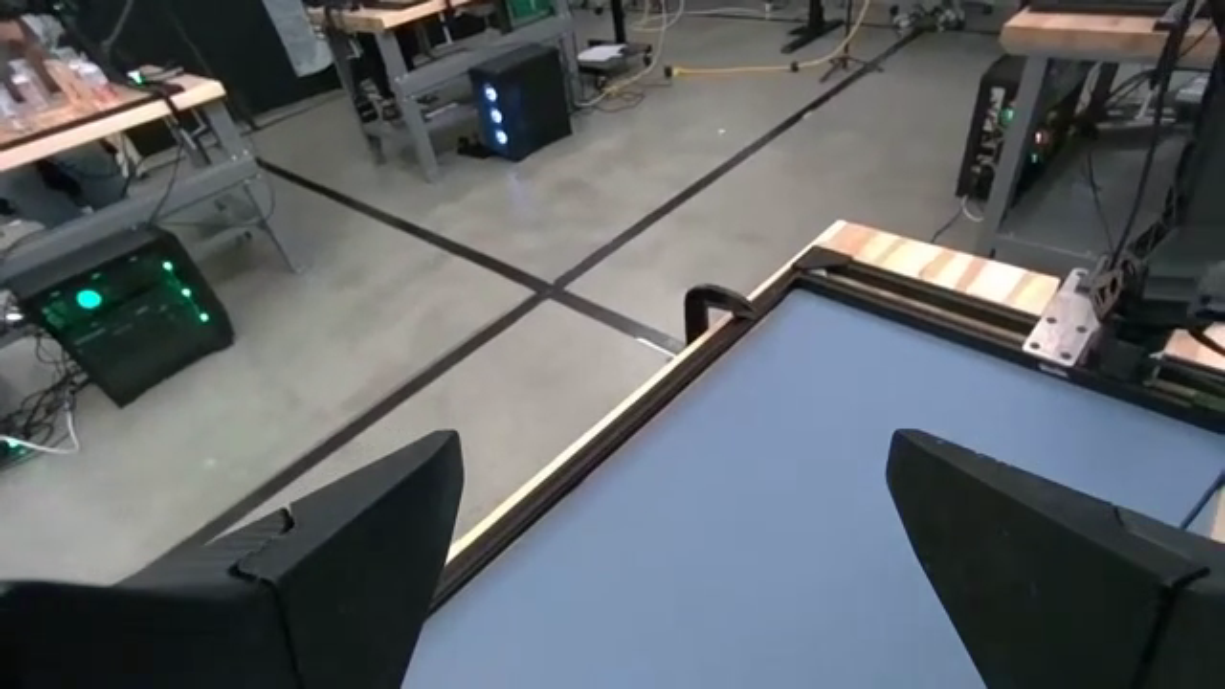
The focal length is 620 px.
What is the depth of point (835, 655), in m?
0.491
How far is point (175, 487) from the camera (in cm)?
190.3
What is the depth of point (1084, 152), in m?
2.064
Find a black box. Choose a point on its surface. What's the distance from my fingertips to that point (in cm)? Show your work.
Where the fingertips would meet: at (676, 458), depth ≈ 11.0 cm
Black box: at (521, 77), depth ≈ 323.0 cm
Forward = object depth - fingertip depth = 323.0 - 11.0 = 312.0 cm
Right of the fingertips ≈ -52.0 cm
Down from the fingertips ≈ -144.6 cm
Total distance = √(forward² + right² + down²) = √(312.0² + (-52.0)² + (-144.6)²) = 347.8 cm
